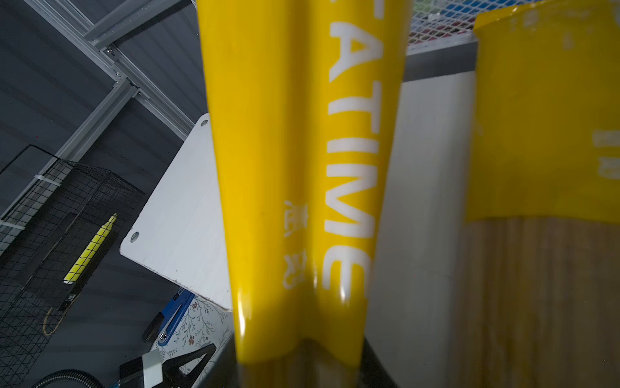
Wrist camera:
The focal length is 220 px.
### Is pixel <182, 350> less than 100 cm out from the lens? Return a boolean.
True

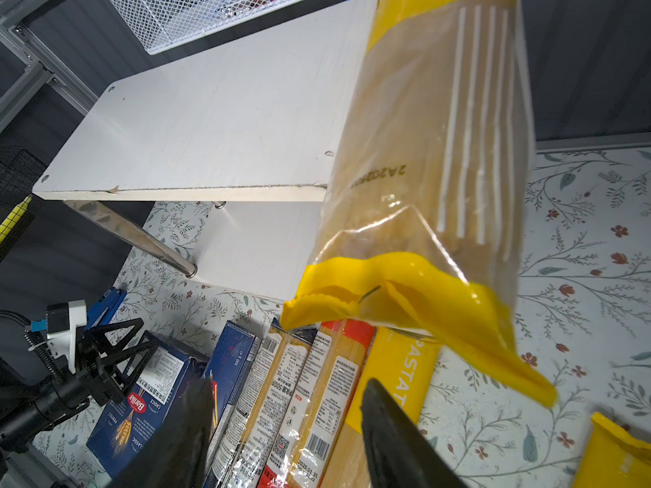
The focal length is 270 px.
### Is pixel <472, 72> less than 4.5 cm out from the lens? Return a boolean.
False

